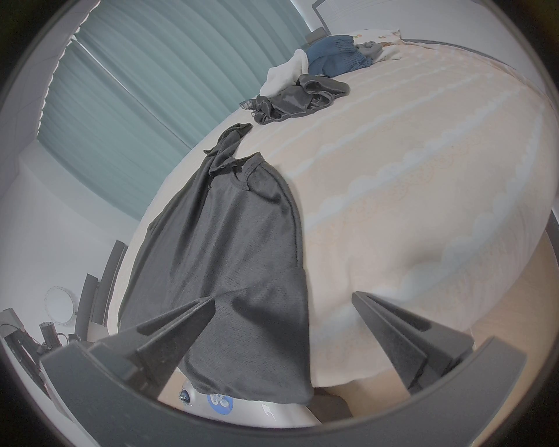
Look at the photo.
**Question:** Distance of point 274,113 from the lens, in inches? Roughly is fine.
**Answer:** 12

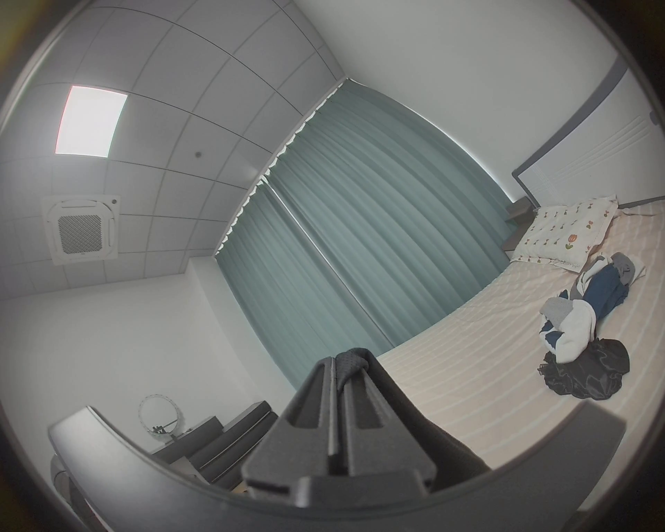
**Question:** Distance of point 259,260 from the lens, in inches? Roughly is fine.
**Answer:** 91

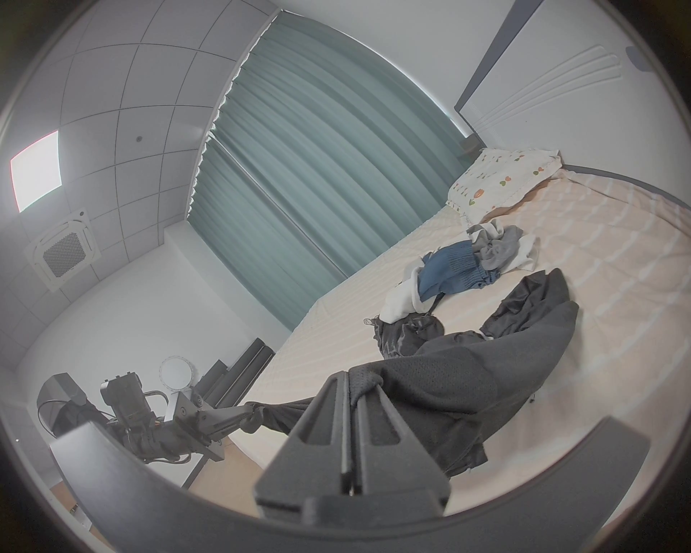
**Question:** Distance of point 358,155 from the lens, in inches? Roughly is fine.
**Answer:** 56

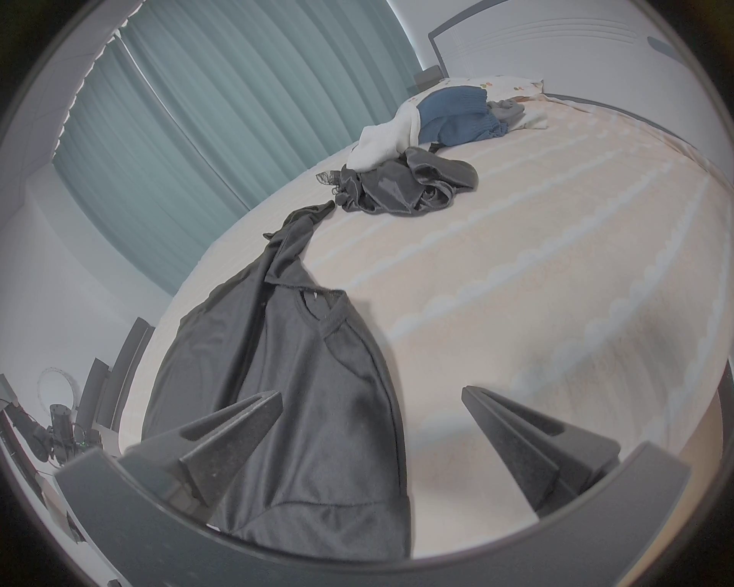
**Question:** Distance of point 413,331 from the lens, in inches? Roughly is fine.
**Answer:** 6

